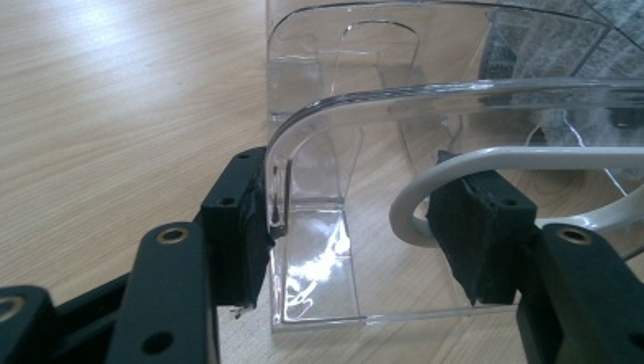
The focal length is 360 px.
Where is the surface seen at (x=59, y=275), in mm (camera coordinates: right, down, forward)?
(-136, 48, 186)

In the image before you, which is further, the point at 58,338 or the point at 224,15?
the point at 224,15

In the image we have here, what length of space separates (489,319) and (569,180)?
13.5cm

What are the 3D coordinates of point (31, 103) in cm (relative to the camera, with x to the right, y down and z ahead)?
(-21.0, -5.7, 26.0)

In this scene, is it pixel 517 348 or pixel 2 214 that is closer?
pixel 517 348

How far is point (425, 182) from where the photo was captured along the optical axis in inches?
3.72

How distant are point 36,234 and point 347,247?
17.3cm

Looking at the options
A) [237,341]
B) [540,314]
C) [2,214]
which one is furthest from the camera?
[2,214]

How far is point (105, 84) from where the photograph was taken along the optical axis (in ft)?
0.92

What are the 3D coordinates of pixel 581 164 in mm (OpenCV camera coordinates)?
(64, -4, 85)

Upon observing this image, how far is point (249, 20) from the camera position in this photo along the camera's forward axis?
36.0cm

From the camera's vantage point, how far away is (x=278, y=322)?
0.592 feet

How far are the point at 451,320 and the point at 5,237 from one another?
24.6cm

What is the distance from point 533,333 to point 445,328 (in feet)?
0.41

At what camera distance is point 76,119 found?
254 millimetres

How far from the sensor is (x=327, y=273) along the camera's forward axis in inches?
7.82

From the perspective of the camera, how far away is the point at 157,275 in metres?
0.06

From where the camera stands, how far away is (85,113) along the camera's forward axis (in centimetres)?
25.9

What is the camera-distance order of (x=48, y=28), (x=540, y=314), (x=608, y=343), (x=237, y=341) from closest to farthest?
(x=608, y=343)
(x=540, y=314)
(x=237, y=341)
(x=48, y=28)

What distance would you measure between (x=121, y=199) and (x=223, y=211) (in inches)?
6.79

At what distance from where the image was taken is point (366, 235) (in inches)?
8.50

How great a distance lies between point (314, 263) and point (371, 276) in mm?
33

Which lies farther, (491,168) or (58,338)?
(491,168)
